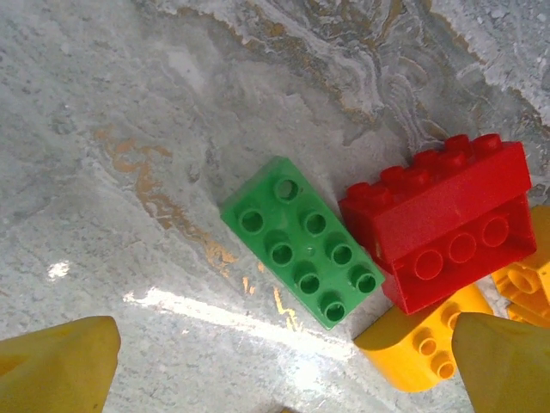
Query: Would denying that the flat green brick at (x=301, y=241) is to the right of the red brick at (x=447, y=219) be a mistake?
Result: no
Query: Suppose a hand presses on the camera-view right side of the red brick at (x=447, y=219) and shoves it sideways; will the red brick at (x=447, y=219) go away from the gripper or toward the gripper?
Result: toward the gripper
